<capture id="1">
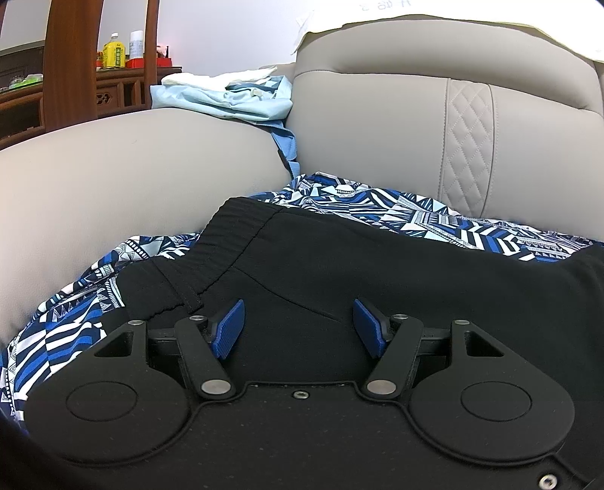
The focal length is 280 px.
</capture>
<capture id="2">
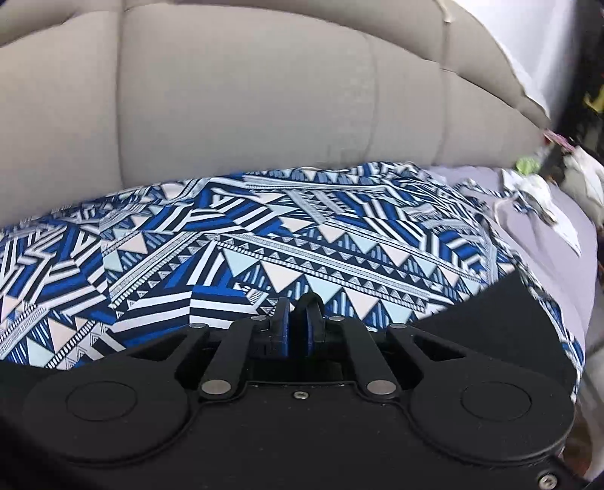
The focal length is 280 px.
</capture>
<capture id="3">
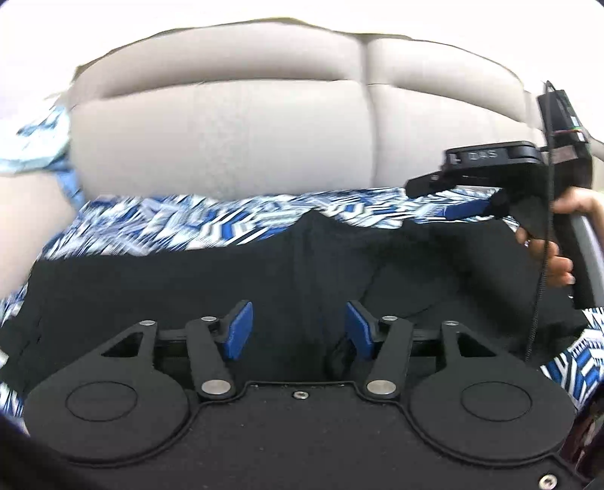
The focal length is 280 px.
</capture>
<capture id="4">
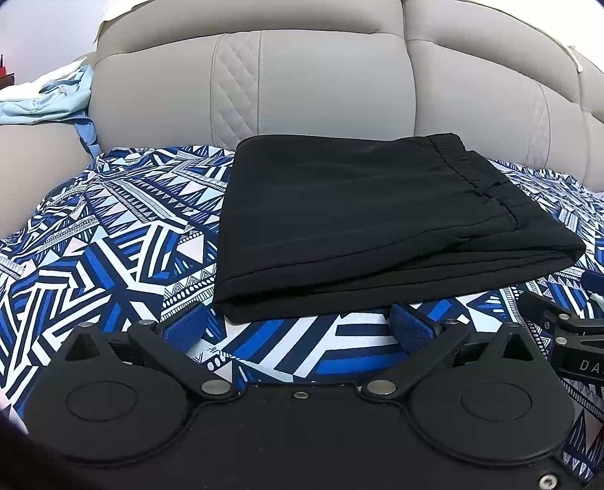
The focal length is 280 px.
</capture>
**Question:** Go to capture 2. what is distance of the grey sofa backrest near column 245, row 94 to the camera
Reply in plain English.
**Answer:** The distance from the camera to the grey sofa backrest near column 245, row 94 is 12.1in.

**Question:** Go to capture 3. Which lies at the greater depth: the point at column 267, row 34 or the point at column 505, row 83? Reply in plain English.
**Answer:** Between the point at column 267, row 34 and the point at column 505, row 83, the object deeper in the scene is the point at column 505, row 83.

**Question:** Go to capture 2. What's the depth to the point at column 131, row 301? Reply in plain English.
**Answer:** Seen from the camera, the point at column 131, row 301 lies at a depth of 7.3in.

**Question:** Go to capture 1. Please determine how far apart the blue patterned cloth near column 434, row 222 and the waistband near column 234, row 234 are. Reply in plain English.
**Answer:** The straight-line distance between the blue patterned cloth near column 434, row 222 and the waistband near column 234, row 234 is 9.5in.

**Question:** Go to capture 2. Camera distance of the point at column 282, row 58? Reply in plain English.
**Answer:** Relative to the camera, the point at column 282, row 58 sits at a depth of 12.1in.

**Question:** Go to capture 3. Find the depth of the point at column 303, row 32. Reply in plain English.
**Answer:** The camera is separated from the point at column 303, row 32 by 19.0in.

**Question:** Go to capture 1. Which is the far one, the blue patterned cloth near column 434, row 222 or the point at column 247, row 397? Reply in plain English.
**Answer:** Of the blue patterned cloth near column 434, row 222 and the point at column 247, row 397, the camera is farther from the blue patterned cloth near column 434, row 222.

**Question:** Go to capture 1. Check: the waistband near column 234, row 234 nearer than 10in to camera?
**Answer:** yep

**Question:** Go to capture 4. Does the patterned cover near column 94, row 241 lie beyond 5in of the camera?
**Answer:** yep

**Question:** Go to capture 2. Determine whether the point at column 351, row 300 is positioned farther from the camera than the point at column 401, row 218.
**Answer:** nope

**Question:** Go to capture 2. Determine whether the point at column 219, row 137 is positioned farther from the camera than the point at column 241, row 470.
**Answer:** yep

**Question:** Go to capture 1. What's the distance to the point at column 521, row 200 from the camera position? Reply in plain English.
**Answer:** The estimated depth of the point at column 521, row 200 from the camera is 13.4in.

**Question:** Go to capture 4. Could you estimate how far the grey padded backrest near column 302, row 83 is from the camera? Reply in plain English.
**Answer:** Looking through the camera, the grey padded backrest near column 302, row 83 is about 16.8in away.

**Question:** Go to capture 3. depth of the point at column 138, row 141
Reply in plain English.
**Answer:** Measured from the camera, the point at column 138, row 141 is 18.2in away.

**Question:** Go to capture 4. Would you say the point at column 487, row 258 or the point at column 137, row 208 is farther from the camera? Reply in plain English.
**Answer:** Looking at the point at column 487, row 258 and the point at column 137, row 208, the one further back is the point at column 137, row 208.

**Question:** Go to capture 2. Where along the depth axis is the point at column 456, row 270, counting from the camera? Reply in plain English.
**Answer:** The camera is separated from the point at column 456, row 270 by 11.6in.

